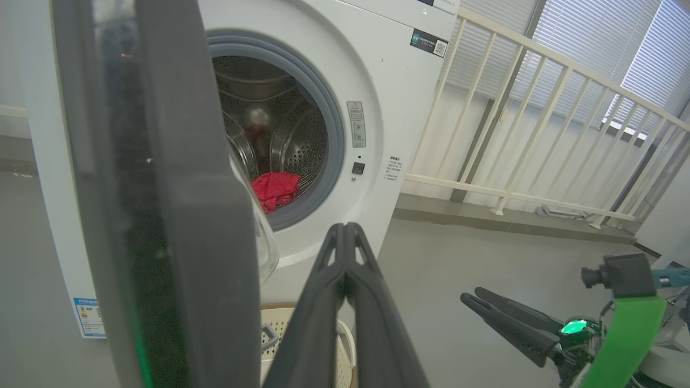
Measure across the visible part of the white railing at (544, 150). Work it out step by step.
Physical span ≈ 78.5 cm
Opposite edges: (525, 201), (577, 63)
Span in the image = √((577 - 525)² + (201 - 63)²) = 147 px
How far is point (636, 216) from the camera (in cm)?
191.1
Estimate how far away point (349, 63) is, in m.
0.41
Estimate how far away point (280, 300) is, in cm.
57.6
